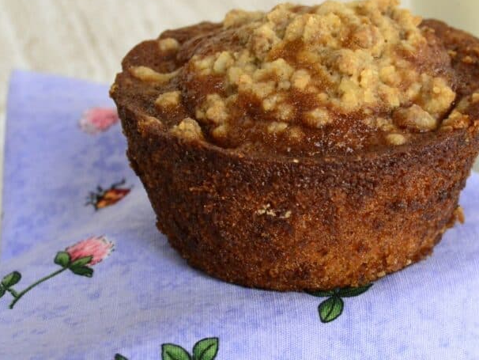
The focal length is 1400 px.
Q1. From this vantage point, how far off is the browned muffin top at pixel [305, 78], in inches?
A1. approx. 11 inches

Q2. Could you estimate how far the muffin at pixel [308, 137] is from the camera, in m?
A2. approx. 0.27 meters

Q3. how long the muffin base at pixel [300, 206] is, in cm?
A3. approx. 6 centimeters

